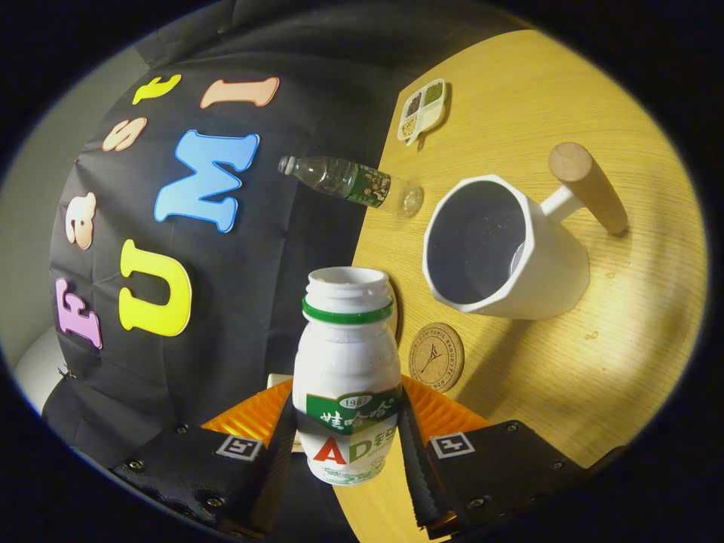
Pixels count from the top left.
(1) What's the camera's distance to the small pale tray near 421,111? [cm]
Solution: The camera is 37.5 centimeters from the small pale tray near 421,111.
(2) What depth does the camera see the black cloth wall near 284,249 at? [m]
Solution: Maybe 0.667 meters.
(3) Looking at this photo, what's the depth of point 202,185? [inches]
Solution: Maybe 22.8 inches.
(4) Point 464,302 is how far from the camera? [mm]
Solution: Depth: 122 millimeters.
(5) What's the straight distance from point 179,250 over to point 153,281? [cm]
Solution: About 15.1 centimeters.
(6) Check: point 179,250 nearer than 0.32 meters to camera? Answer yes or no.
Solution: no
